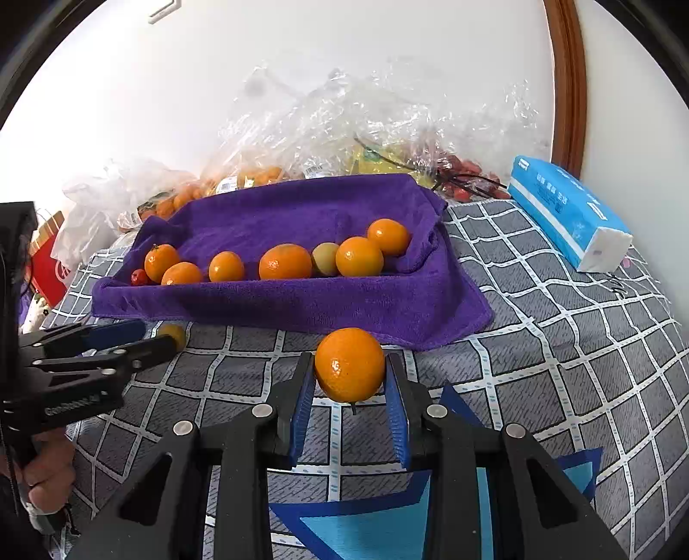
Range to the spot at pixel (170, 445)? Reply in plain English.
It's 53 mm away.
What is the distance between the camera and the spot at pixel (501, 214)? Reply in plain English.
Its depth is about 257 mm.
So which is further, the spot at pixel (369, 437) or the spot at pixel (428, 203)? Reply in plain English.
The spot at pixel (428, 203), by depth.
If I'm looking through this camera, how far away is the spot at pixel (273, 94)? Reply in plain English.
Looks like 320 mm.
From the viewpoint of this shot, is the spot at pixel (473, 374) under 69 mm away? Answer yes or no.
No
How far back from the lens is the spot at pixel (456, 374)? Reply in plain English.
134 mm.
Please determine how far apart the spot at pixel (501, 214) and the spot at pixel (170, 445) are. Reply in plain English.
About 330 mm apart.
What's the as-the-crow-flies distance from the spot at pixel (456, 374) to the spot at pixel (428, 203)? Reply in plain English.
roughly 156 mm
